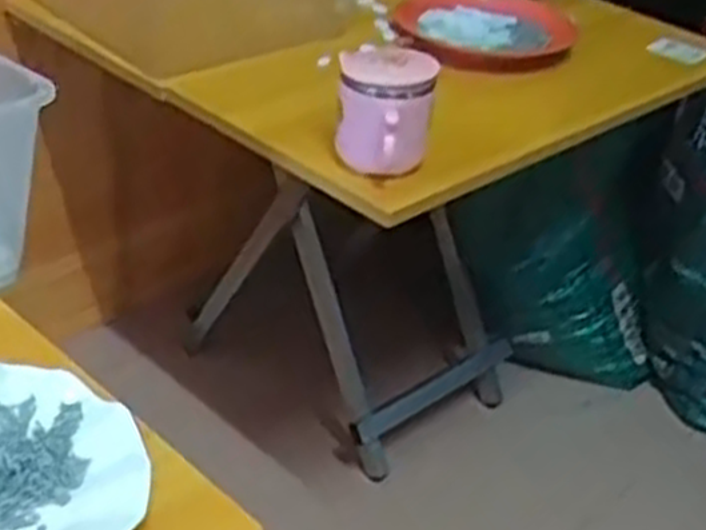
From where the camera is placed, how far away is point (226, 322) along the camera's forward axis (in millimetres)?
1326

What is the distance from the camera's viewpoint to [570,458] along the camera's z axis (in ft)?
4.375

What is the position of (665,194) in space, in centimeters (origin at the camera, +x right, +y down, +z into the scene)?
(40.2, -9.1, 138.4)

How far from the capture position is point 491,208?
131.0 cm

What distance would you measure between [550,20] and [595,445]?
0.525m

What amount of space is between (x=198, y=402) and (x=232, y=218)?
0.245 m

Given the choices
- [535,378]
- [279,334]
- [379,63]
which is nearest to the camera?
[379,63]

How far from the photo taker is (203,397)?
1385 millimetres

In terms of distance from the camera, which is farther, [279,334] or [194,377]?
[194,377]

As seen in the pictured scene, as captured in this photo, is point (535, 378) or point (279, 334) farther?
point (535, 378)

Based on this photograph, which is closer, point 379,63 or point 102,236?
point 379,63

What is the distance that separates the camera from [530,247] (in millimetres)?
1339

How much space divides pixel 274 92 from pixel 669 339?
68.1 centimetres

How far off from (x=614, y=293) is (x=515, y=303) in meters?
0.139

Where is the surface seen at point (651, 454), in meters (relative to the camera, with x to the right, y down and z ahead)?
(0.367, 0.233, 1.305)

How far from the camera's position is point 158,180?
137.3 centimetres

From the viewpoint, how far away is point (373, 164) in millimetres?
832

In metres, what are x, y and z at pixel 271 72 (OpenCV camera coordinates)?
(-0.080, -0.189, 1.047)

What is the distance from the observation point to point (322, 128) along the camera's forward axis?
37.25 inches

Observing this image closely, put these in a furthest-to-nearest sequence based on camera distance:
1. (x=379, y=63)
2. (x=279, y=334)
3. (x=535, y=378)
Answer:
1. (x=535, y=378)
2. (x=279, y=334)
3. (x=379, y=63)

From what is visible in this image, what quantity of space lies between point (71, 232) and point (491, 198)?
0.528 meters

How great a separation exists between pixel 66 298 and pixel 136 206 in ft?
0.499

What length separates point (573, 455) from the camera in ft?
4.374
